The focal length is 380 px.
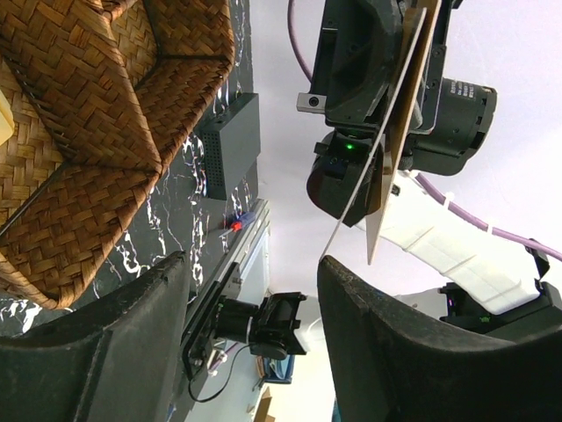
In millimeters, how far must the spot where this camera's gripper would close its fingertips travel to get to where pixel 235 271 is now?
525

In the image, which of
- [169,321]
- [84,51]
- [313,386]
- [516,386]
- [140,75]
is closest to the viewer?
[516,386]

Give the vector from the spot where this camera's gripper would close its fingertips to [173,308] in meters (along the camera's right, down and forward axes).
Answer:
(-0.022, 0.011, -0.032)

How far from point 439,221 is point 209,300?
33.7 centimetres

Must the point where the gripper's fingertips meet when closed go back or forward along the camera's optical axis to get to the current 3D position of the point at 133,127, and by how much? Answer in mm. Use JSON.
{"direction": "forward", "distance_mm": 68}

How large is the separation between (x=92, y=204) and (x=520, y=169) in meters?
0.637

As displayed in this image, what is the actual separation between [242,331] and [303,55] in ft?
1.447

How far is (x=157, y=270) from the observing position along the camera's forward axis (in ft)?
0.388

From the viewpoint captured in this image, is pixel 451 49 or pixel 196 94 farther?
pixel 451 49

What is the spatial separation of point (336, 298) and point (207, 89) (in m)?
0.241

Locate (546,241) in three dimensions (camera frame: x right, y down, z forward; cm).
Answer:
(45.4, 5.2, 67.3)

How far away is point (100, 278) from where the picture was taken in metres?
0.313

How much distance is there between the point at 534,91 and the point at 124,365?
655 millimetres

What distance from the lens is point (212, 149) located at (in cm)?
47.5

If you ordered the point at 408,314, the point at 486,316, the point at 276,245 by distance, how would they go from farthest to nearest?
1. the point at 276,245
2. the point at 486,316
3. the point at 408,314

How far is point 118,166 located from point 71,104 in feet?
0.156

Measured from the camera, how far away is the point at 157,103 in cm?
29.9

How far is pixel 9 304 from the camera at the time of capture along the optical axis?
22.7cm

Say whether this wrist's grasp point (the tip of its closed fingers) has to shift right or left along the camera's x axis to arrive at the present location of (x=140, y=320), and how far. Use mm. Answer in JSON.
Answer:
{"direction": "left", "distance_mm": 21}

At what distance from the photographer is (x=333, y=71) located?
0.704 feet

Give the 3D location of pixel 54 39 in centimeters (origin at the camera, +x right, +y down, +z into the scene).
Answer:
(-11.4, -8.6, 18.3)

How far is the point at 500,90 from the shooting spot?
22.44 inches

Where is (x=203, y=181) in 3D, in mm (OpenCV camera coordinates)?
(-102, -38, 492)

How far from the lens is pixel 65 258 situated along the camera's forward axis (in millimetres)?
194

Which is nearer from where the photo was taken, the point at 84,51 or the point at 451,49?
the point at 84,51

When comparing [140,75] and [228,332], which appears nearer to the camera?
[140,75]

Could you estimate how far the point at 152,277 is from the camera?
0.363ft
